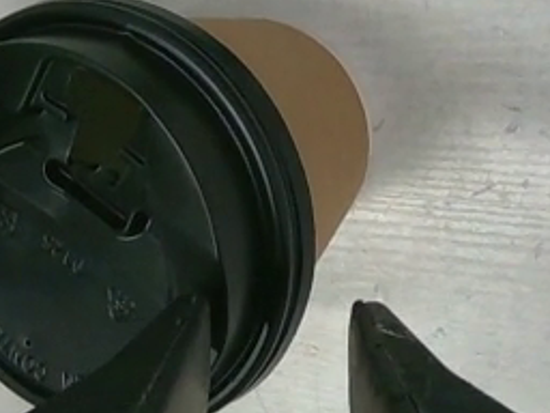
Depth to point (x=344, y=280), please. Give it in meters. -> Its depth is about 0.257 m.
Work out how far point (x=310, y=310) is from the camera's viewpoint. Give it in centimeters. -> It's roughly 26.6 cm from the lens.
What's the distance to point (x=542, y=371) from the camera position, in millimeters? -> That's 241 mm.
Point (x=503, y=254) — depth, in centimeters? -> I'd say 23.5 cm.
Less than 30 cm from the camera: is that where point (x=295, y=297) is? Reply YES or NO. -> YES.
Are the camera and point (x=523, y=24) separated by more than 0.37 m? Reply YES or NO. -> NO.
